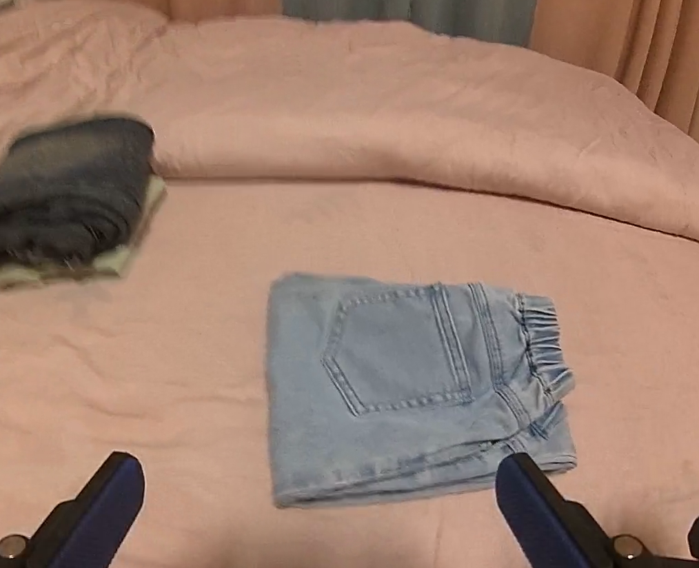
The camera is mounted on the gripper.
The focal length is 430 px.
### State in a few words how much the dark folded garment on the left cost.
Can't tell from the photo

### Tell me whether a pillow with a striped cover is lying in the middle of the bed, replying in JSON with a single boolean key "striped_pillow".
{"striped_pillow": false}

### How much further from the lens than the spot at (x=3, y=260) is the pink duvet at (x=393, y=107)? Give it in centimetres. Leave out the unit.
21.8

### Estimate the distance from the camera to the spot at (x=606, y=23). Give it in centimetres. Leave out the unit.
102.0

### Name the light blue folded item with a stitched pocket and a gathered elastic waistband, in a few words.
a folded pair of jeans

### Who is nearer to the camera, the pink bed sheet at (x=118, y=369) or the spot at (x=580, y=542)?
spot at (x=580, y=542)

